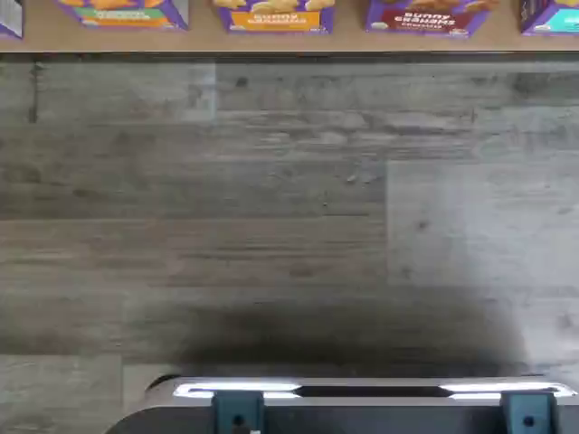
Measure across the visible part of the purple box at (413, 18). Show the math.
Actual size ≈ 14.0 cm
Edge pixels: (365, 18), (485, 18)
Apparent size = 485 - 365 = 120 px
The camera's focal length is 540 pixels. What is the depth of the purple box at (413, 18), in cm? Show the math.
Distance from the camera = focal length × actual size / apparent size = 540 × 14.0 / 120 = 63.0 cm
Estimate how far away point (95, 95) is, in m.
0.801
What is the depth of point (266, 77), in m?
0.794
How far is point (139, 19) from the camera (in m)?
0.679
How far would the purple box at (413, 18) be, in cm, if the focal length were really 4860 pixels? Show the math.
Distance from the camera = focal length × actual size / apparent size = 4860 × 14.0 / 120 = 567.0 cm
